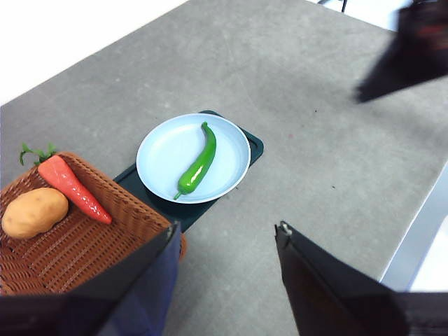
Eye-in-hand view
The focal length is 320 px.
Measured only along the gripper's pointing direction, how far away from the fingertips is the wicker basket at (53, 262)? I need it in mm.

269 millimetres

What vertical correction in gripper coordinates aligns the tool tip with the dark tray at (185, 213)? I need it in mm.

177 millimetres down

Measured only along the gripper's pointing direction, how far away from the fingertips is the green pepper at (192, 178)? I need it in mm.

376 millimetres

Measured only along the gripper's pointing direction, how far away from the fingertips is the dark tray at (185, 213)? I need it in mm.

340 millimetres

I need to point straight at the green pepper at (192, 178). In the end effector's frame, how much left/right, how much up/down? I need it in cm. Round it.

6 centimetres left / 13 centimetres down

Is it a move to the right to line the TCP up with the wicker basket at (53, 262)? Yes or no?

no

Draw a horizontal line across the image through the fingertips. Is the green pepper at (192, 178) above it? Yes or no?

yes

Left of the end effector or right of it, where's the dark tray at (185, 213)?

left

